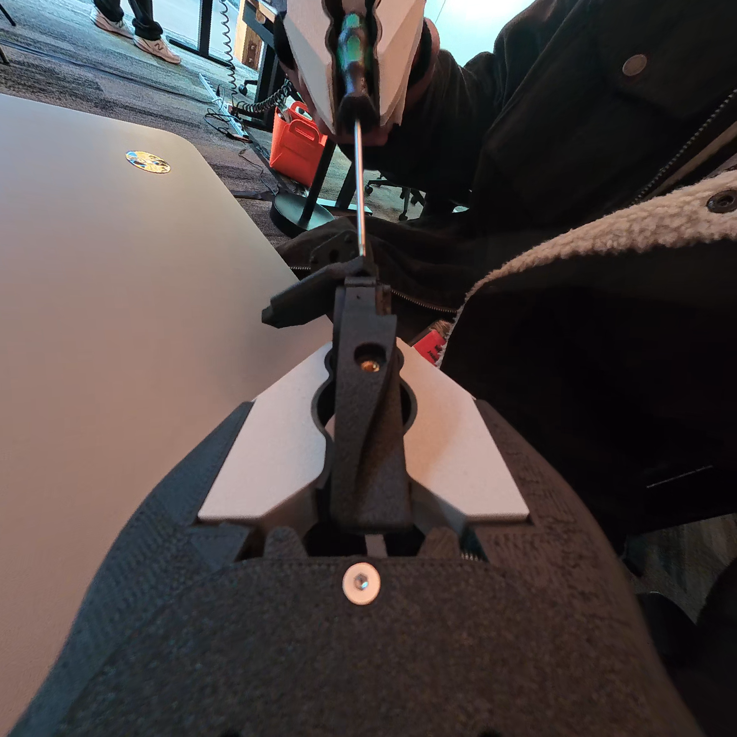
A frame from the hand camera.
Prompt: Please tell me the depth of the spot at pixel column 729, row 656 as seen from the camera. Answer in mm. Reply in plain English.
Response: The camera sees the spot at pixel column 729, row 656 at a depth of 183 mm.

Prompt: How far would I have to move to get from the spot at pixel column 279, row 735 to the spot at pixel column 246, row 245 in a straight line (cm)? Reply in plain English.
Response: The direct distance between the spot at pixel column 279, row 735 and the spot at pixel column 246, row 245 works out to 31.8 cm.

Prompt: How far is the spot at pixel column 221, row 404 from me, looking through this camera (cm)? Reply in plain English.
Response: Seen from the camera, the spot at pixel column 221, row 404 lies at a depth of 18.6 cm.

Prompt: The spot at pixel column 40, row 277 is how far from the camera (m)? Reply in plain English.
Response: The distance between the lens and the spot at pixel column 40, row 277 is 0.183 m.

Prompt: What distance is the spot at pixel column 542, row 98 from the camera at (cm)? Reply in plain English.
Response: The spot at pixel column 542, row 98 sits 28.3 cm from the camera.

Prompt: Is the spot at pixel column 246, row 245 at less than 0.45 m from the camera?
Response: Yes

